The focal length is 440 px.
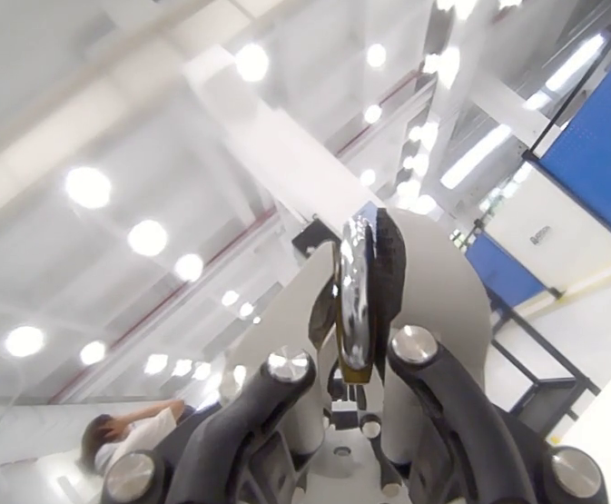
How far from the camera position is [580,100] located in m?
2.501

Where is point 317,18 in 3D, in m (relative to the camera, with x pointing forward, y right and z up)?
(3.582, 0.092, 1.925)

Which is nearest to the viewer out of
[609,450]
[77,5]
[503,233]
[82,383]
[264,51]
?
[609,450]

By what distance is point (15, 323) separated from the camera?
3957 mm

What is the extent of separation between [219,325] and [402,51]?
422.2 cm

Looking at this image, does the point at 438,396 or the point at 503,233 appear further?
the point at 503,233

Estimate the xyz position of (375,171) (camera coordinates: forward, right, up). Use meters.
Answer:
(5.823, 0.935, 1.092)

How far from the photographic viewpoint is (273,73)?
3761 millimetres

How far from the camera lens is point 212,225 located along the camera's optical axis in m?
4.855

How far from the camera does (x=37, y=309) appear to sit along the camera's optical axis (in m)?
4.043

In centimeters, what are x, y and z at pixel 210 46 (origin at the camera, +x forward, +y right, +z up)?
(274.7, -58.1, 125.7)

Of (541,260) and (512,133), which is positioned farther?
(512,133)

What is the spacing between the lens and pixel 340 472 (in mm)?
200

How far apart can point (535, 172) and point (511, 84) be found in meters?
3.063

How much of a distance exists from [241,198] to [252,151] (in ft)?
4.865

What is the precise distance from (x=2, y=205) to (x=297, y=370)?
118.22 inches

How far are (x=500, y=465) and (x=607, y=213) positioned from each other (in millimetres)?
3627

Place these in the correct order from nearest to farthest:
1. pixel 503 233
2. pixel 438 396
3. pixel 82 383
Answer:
pixel 438 396, pixel 503 233, pixel 82 383

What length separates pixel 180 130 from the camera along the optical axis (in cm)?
362.0

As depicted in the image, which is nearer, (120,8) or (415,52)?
(120,8)

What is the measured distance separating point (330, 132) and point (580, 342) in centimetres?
331.7

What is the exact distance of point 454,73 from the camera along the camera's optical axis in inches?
190.60

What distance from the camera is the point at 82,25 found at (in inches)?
104.92
